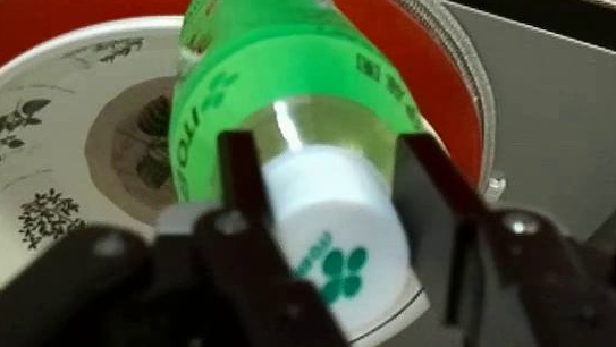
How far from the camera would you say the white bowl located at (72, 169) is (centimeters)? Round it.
56 cm
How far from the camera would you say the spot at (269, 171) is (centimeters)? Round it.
16 cm
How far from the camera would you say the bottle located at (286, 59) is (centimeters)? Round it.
19 cm
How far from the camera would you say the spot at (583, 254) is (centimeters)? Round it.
14 cm
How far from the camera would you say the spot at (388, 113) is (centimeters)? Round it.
19 cm
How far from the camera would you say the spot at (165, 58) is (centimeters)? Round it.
49 cm
